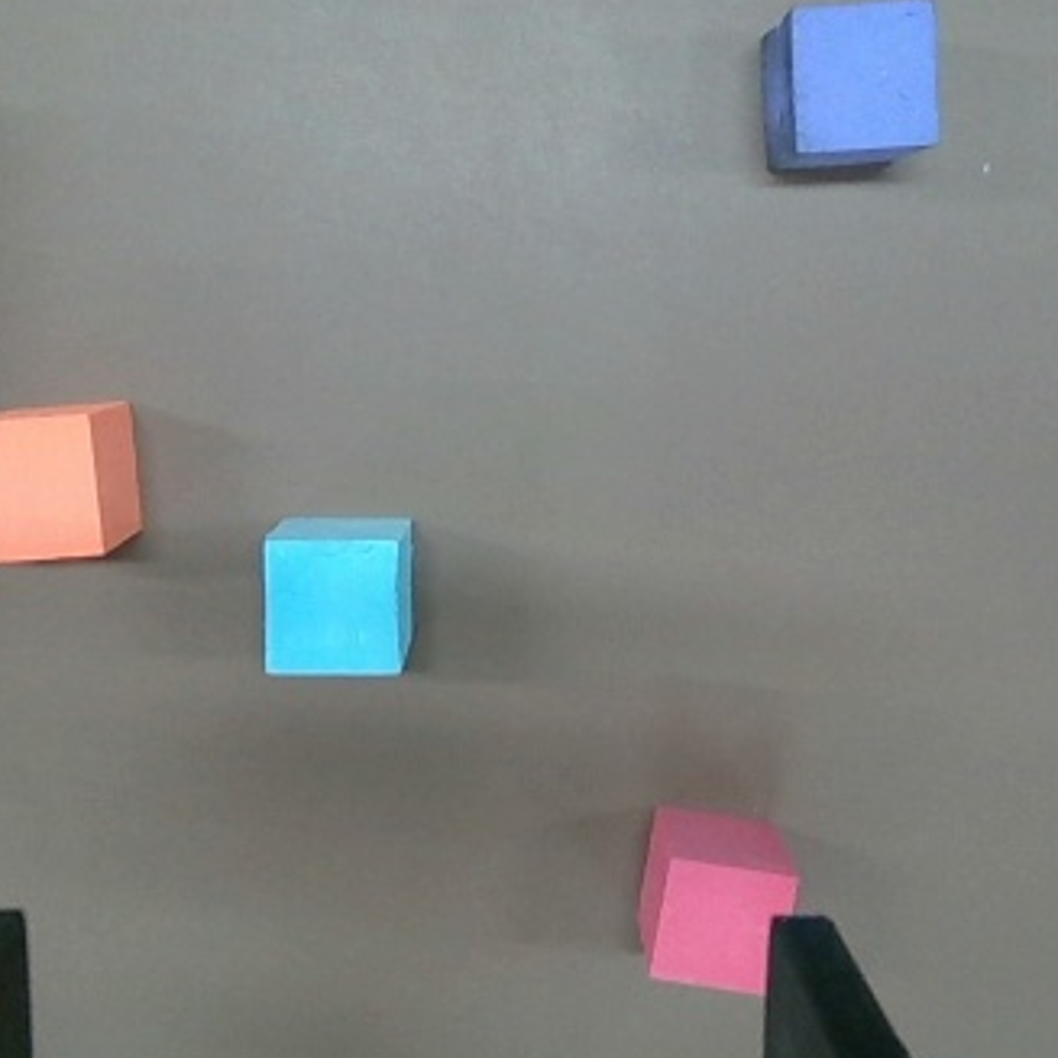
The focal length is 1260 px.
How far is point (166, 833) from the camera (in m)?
0.624
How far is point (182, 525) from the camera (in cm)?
60.3
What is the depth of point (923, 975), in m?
0.626
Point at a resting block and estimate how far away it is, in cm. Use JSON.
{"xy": [719, 875], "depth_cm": 55.3}
